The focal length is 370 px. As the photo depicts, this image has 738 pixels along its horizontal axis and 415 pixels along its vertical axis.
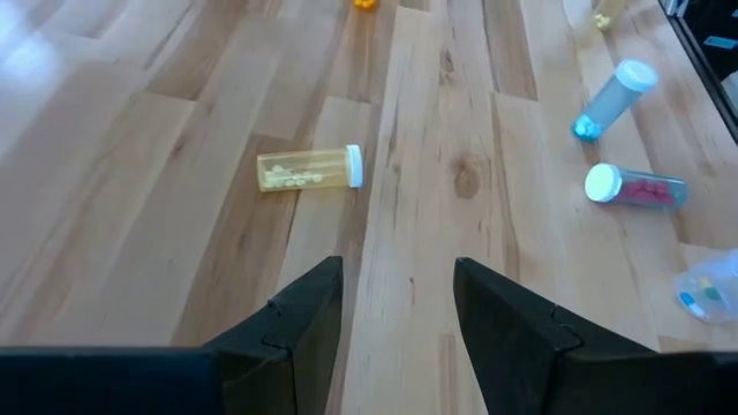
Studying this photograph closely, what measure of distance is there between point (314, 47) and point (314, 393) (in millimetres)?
307

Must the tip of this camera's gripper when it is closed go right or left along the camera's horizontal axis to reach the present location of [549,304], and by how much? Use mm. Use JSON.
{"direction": "right", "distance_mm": 26}

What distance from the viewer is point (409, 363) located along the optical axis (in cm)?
19.8

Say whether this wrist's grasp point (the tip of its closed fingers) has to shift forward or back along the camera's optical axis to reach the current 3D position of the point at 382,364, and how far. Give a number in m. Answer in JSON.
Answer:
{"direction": "forward", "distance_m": 0.086}

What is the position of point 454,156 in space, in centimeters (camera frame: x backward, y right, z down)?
(-27.7, 6.2, -4.0)

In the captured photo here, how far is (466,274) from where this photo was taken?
9.5cm

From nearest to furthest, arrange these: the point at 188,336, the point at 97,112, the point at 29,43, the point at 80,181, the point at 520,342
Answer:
the point at 520,342
the point at 188,336
the point at 80,181
the point at 97,112
the point at 29,43

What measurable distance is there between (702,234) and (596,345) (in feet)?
0.97

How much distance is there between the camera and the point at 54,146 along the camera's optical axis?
0.23m

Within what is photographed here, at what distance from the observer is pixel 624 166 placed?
0.30 meters

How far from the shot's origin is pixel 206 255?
212 mm

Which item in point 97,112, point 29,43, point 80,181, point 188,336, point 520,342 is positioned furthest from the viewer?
point 29,43

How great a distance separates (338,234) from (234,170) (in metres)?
0.08

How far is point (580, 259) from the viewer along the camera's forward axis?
0.25 metres

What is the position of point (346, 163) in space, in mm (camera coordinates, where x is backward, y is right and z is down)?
(-238, -16, -30)

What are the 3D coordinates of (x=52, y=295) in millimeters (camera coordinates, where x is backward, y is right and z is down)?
(-189, -164, 44)

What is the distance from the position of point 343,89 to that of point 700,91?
1.175 ft

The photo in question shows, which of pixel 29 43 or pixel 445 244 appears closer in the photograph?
pixel 445 244

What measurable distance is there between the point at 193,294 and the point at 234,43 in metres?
0.21

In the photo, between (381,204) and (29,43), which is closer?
(381,204)

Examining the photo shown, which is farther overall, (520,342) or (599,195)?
(599,195)

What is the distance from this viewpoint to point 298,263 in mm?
217

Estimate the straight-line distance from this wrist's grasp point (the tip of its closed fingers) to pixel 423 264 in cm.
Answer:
12.1

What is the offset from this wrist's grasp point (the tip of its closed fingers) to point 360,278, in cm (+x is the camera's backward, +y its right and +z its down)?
(-10.9, -1.7, 2.0)

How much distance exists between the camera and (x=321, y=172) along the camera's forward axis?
0.24 m

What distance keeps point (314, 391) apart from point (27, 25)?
0.37 metres

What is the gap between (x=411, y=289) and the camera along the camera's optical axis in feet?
0.72
